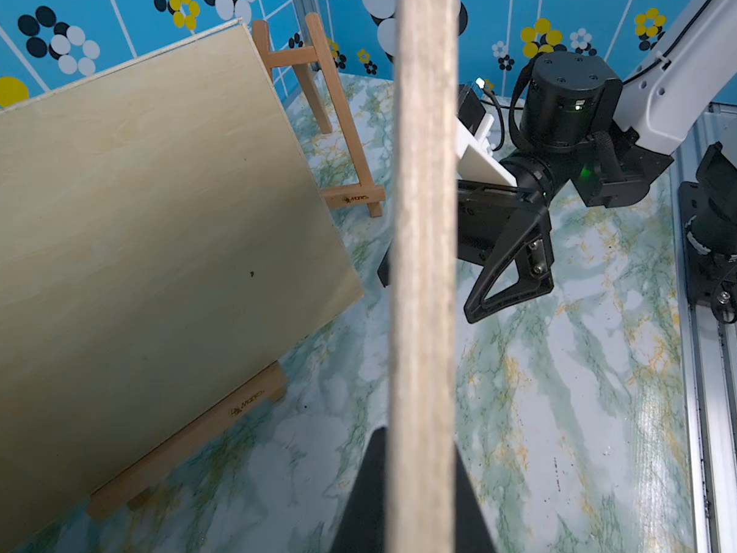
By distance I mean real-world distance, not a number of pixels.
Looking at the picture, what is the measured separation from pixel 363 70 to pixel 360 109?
17.1 centimetres

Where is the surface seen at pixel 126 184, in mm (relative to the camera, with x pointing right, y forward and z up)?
(-206, 362, 77)

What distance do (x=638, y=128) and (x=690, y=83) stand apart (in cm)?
4.6

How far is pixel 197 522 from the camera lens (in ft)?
1.499

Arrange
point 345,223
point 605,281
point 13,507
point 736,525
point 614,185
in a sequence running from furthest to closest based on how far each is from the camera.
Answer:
1. point 345,223
2. point 605,281
3. point 13,507
4. point 736,525
5. point 614,185

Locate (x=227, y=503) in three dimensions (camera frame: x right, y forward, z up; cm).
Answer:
(-14.0, 46.1, -20.9)

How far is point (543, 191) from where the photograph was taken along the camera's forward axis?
324 millimetres

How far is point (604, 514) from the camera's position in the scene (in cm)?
39.4

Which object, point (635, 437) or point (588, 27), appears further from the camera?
point (588, 27)

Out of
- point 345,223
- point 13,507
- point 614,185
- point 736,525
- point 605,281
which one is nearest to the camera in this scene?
point 614,185

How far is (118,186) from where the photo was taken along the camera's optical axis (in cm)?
36.1

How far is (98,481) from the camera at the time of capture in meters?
0.455

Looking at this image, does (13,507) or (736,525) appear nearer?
(736,525)

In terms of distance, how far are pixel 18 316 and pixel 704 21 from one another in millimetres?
584

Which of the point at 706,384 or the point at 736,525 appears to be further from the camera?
the point at 706,384

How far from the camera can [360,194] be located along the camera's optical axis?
1.988ft

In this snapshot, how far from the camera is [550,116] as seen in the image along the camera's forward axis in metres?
0.302

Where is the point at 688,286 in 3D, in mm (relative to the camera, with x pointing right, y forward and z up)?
(402, 488, -12)

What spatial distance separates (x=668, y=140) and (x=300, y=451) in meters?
0.454

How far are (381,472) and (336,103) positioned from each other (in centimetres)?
53.3

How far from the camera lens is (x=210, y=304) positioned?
0.434m

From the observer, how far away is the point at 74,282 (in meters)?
0.377

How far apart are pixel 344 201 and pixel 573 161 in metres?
0.356
